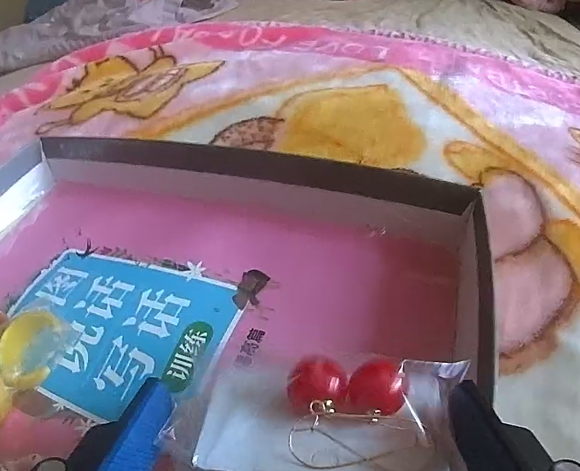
[request] Is the surface at <285, 10> nearer to the camera than the bag at <31, 341>, or the other way round?
[reply] The bag at <31, 341>.
[request] Is the surface at <240, 452> nearer to the camera than the surface at <524, 248>, or the other way round?
[reply] The surface at <240, 452>.
[request] Is the surface at <401, 300> nearer to the camera than the surface at <62, 139>, or the other way round?
[reply] The surface at <401, 300>.
[request] Is the surface at <241, 415> nearer to the camera than the surface at <461, 274>, or the other way round?
[reply] The surface at <241, 415>.
[request] distance from the bag at <31, 341> to the surface at <524, 248>? [m]
[reply] 0.259 metres.
